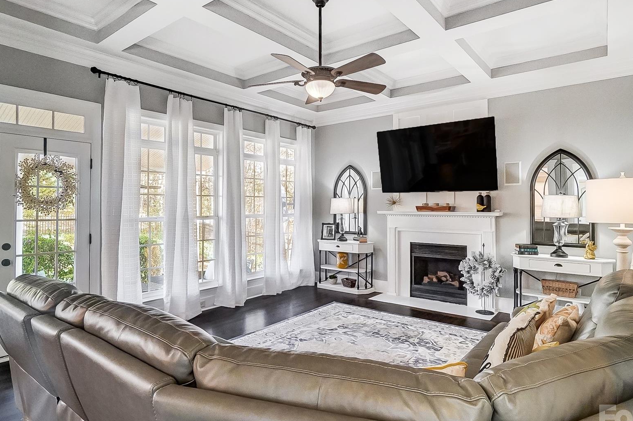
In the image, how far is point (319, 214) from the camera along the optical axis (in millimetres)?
6667

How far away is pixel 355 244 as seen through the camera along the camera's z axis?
5.84 m

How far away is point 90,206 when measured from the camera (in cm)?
388

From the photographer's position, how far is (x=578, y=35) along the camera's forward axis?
12.8 feet

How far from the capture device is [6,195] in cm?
336

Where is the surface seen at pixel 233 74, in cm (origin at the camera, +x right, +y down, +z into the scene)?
(-106, -174, 500)

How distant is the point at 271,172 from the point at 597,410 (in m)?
5.09

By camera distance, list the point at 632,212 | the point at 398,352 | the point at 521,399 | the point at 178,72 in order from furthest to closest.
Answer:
the point at 178,72 → the point at 398,352 → the point at 632,212 → the point at 521,399

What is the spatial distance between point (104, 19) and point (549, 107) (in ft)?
15.8

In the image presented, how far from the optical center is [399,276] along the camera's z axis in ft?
18.8

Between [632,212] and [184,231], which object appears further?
[184,231]

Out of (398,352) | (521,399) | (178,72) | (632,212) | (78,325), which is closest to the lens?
(521,399)

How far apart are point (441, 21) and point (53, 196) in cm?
383

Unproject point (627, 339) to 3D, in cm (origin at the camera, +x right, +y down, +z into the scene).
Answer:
(97, 40, 124)

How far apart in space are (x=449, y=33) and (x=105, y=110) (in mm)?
3387

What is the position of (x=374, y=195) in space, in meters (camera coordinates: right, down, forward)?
(0.90, -0.24, 6.10)

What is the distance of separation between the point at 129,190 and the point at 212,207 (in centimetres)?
120

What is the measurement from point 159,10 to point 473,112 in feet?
12.7

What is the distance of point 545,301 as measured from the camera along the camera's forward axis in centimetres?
243

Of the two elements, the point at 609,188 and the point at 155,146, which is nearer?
the point at 609,188

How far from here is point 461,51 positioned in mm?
3887

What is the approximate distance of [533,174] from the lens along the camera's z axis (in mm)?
4724

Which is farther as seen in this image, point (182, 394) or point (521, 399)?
point (182, 394)
